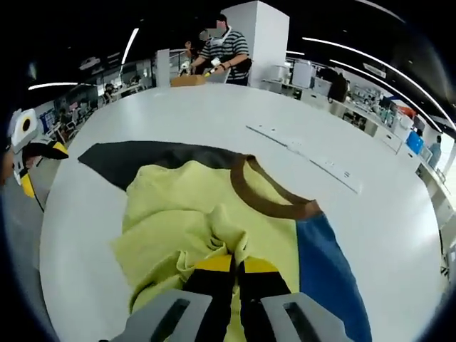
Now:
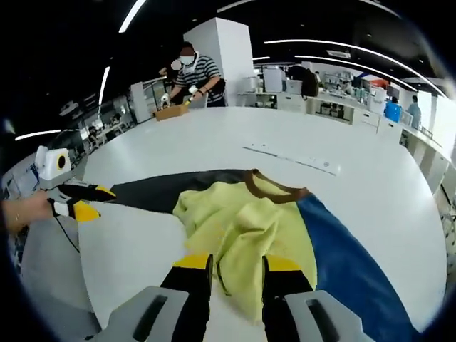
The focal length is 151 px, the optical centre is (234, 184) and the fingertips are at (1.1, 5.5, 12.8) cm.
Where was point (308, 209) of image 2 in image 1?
[311, 236]
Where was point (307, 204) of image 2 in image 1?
[311, 227]
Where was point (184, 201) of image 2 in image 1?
[140, 178]
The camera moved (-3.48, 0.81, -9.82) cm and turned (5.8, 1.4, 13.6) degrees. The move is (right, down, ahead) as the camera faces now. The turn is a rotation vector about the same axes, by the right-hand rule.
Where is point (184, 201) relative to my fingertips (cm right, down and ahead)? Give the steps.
Match in image 1: (140, 178)
Lens distortion: too large to triangulate
Estimated depth ~ 26.9 cm
Right of the camera ~ -9.1 cm
Down from the camera ~ 3.1 cm
From the fingertips = (right, down, depth) - fingertips = (-9.1, 3.1, 26.9) - (1.1, 5.5, 12.8) = (-10.2, -2.4, 14.1) cm
Between the fingers? no
